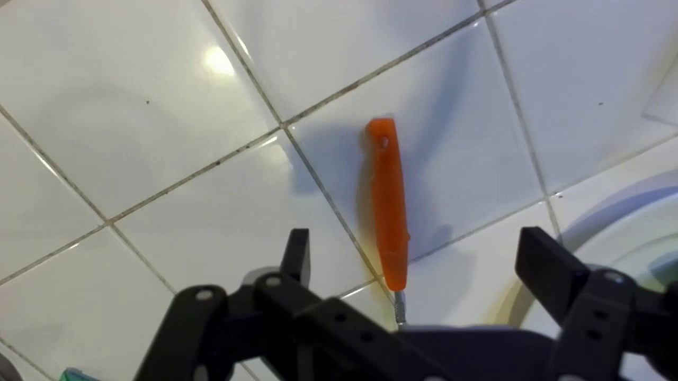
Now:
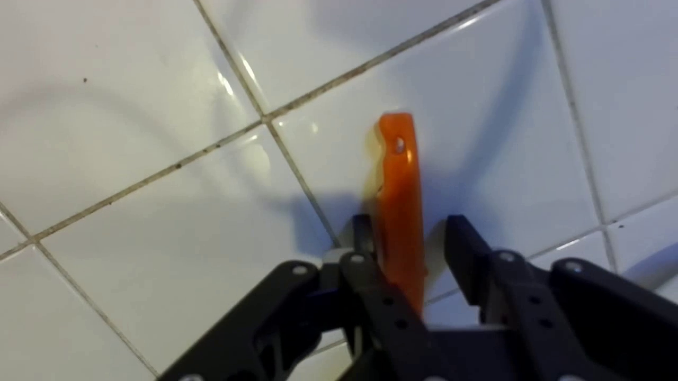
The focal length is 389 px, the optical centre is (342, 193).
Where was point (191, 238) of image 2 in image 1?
[228, 217]
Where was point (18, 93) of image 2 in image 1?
[97, 114]
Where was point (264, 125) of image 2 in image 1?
[281, 129]
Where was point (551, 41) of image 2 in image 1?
[498, 58]
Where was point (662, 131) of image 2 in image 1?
[588, 122]
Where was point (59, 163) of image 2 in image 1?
[128, 164]
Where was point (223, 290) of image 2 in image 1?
[254, 256]
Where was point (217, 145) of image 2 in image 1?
[247, 146]
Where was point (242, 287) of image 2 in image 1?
[268, 253]
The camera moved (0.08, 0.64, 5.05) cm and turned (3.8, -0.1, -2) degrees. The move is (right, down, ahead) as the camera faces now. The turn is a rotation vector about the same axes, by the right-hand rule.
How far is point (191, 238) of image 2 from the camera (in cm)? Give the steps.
In image 1: (228, 217)
Lens distortion: small
Corrected for the turn = (228, 217) rotated by (-3.8, 0.1, 2) degrees = (227, 239)
Shift in x = 227 − 191 = 36 px
Pixels from centre = 227 − 342 = -115 px
Depth = (focal length × move right − pixels from centre × move ahead) ÷ shift = (389 × 0.08 − (-115) × 5.05) ÷ 36 = (31.12 − (-580.75)) ÷ 36 = 611.87 ÷ 36 = 17.0 cm
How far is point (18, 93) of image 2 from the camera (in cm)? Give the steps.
In image 1: (97, 114)
Lens distortion: small
Corrected for the turn = (97, 114) rotated by (-3.8, 0.1, 2) degrees = (103, 132)
Shift in x = 103 − 18 = 85 px
Pixels from centre = 103 − 342 = -239 px
Depth = (focal length × move right − pixels from centre × move ahead) ÷ shift = (389 × 0.08 − (-239) × 5.05) ÷ 85 = (31.12 − (-1206.95)) ÷ 85 = 1238.07 ÷ 85 = 14.6 cm
